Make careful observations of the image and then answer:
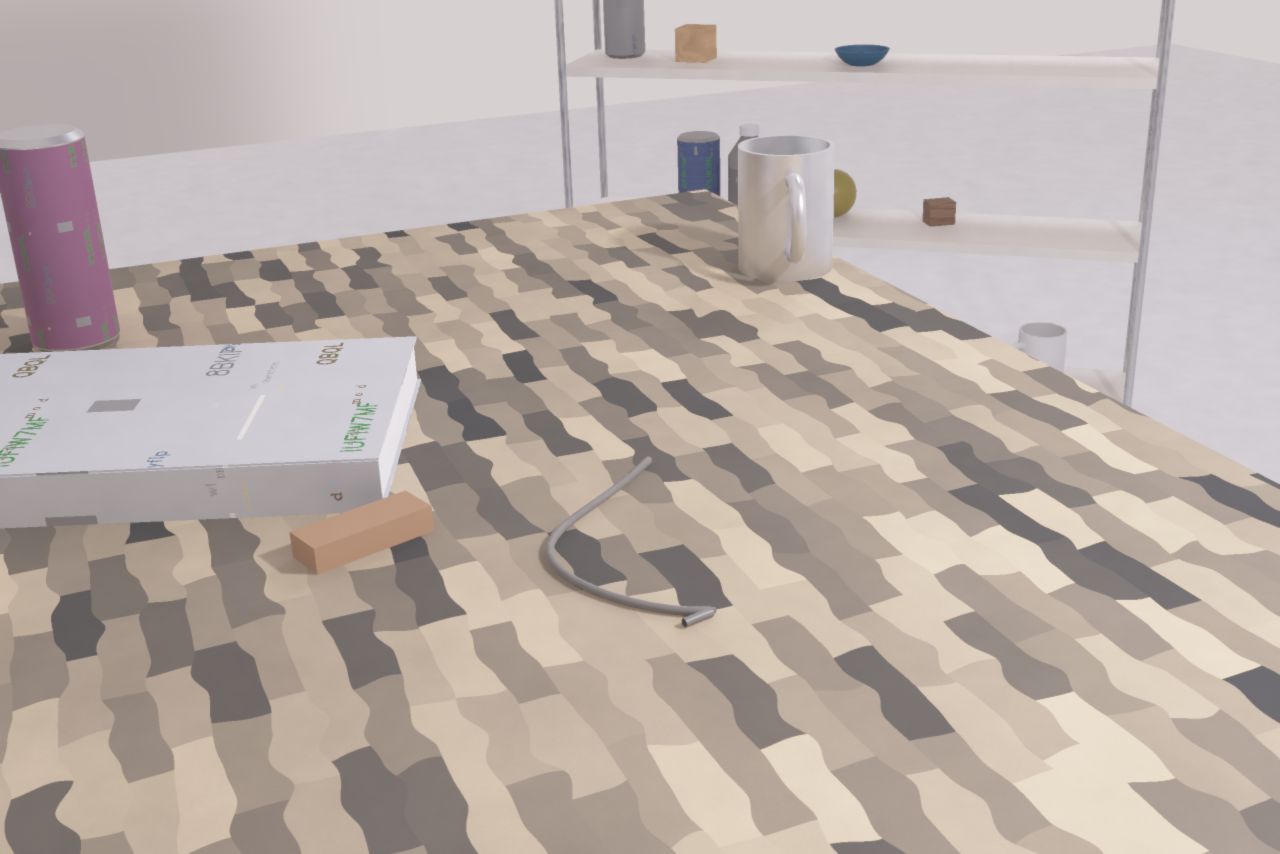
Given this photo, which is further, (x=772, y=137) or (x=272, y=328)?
(x=772, y=137)

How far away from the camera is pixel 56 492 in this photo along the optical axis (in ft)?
2.222

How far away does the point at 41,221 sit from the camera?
866 millimetres

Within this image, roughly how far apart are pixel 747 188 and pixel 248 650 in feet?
1.735

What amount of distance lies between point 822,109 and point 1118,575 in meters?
5.064

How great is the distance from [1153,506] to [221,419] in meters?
0.450

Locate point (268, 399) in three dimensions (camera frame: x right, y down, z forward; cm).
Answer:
(-19.1, -1.4, 75.0)

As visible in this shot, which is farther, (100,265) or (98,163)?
(98,163)

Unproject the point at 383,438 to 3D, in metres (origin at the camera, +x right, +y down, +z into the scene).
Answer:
(-0.123, 0.006, 0.698)

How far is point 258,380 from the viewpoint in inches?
30.53

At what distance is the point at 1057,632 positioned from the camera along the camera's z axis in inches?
22.41

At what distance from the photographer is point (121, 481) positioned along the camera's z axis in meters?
0.676

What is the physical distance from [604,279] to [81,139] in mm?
347

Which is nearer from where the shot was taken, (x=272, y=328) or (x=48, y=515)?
(x=48, y=515)

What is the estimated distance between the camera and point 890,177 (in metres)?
4.481

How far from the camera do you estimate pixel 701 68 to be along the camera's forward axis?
210.3cm

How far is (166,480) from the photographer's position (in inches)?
26.64
